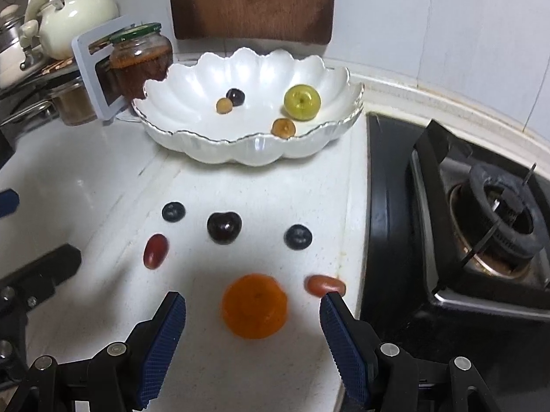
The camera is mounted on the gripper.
If a push sent the dark berry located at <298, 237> sliding away from the small red tomato located at <157, 245>, which direction would it head from the camera's viewpoint, right or left? -> right
Reading this photo right to left, which comes first, the dark berry or the small red tomato located at <157, 245>? -> the dark berry
If the camera's view of one object were obstructed by the other after lining them up, which would be getting obstructed, the green fruit located at <303, 103> or the orange fruit located at <254, 304>? -> the green fruit
